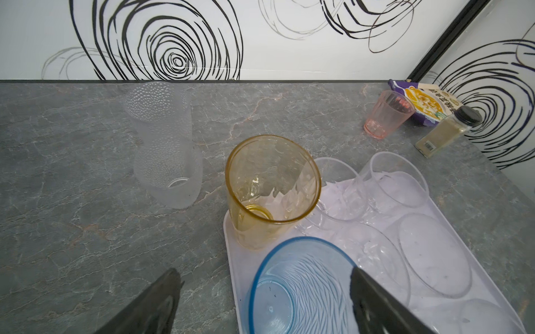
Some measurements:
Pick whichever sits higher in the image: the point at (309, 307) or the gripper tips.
the gripper tips

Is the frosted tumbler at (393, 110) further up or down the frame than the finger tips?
up

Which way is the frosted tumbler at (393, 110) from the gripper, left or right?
right

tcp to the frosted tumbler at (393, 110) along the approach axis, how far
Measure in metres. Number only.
0.320

